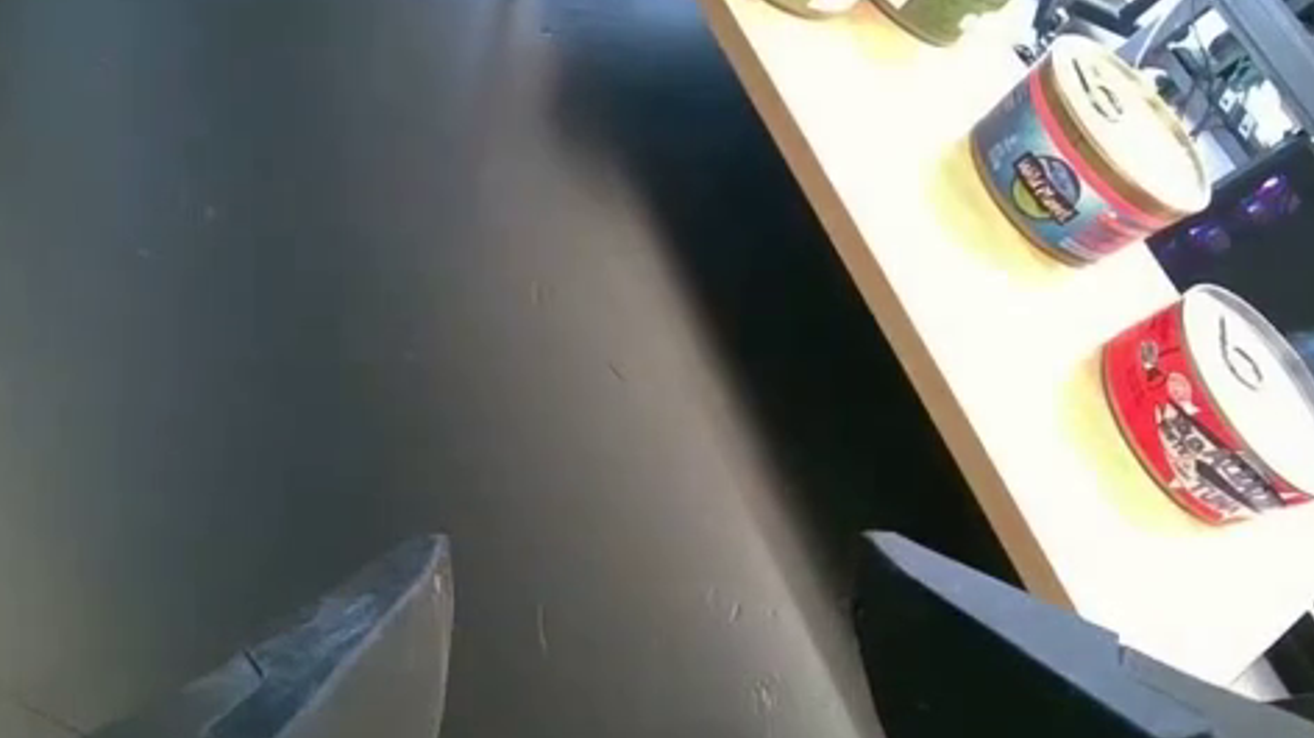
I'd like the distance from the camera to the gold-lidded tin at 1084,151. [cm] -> around 32.9 cm
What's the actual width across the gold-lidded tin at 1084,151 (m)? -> around 0.077 m
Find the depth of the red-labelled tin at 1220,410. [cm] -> around 30.0 cm
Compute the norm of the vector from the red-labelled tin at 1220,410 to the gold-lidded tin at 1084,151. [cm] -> around 10.4 cm
